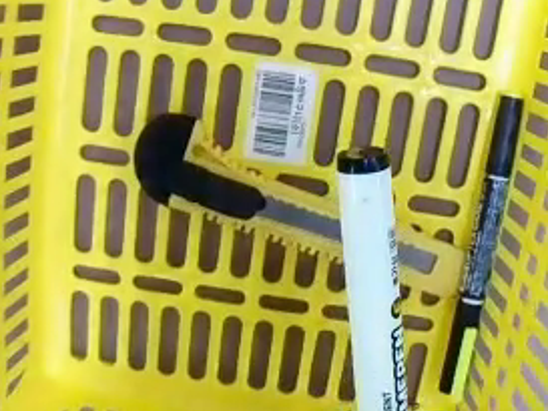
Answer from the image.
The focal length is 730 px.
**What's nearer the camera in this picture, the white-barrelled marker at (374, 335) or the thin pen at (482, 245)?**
white-barrelled marker

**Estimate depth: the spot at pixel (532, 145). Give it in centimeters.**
26.1

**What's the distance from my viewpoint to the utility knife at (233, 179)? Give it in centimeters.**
28.3

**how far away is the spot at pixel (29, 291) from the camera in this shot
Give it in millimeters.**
301

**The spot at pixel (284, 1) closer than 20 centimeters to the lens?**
No.

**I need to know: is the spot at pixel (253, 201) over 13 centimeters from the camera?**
Yes.

